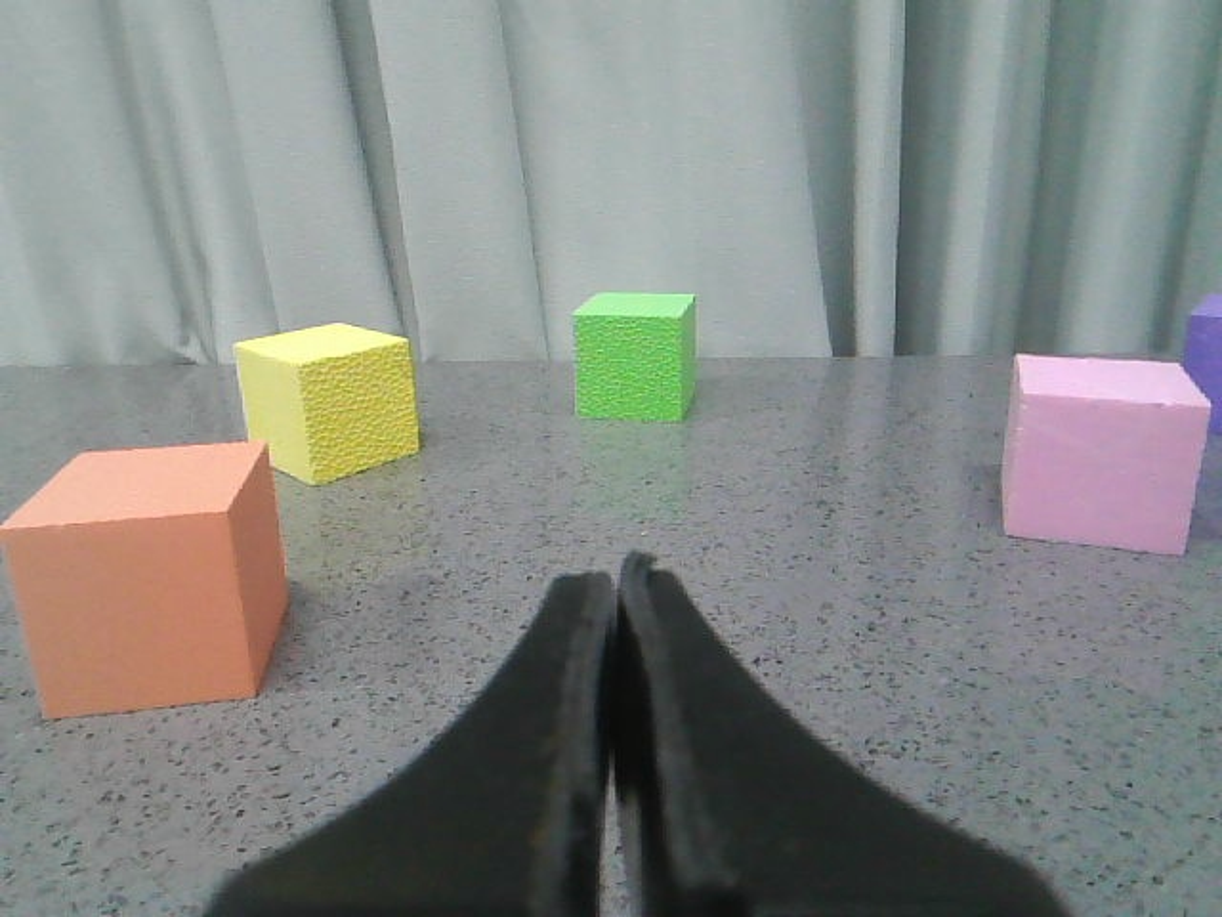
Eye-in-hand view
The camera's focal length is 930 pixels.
Estimate the yellow cube located at (329,400)'s real width, not how big it looks in the image. (Unit: centimetres) Reply in plain English.
I'd estimate 8.6 centimetres.
Nearer to camera: the yellow cube located at (329,400), or the orange cube located at (144,575)? Reply in plain English.
Pretty sure it's the orange cube.
In the actual world, the yellow cube located at (329,400) is how far from the orange cube located at (144,575) (centimetres)? Reply in plain English.
Looks like 17.9 centimetres.
